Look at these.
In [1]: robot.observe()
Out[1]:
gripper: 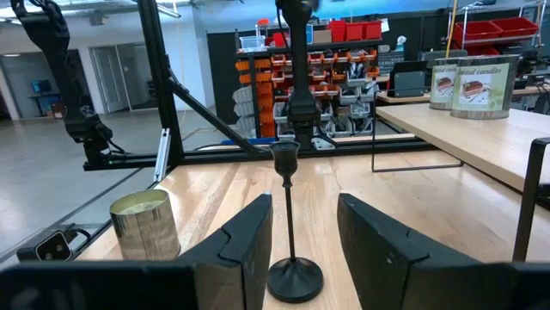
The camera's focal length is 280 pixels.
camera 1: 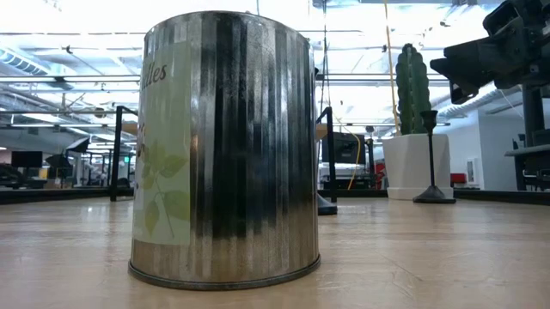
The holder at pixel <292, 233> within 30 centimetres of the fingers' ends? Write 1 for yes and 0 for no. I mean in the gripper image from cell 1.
1

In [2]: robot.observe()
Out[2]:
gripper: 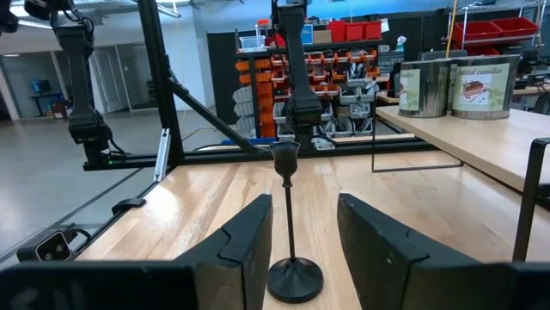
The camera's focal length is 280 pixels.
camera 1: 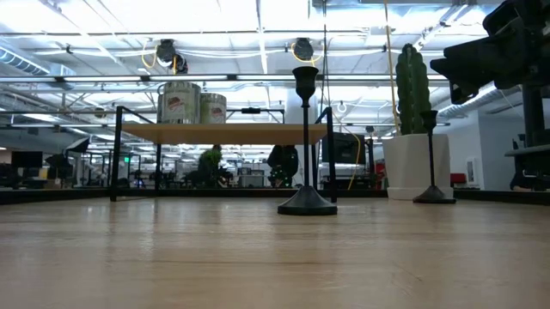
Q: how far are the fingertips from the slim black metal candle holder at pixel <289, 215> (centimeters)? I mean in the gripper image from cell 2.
19.7 centimetres.

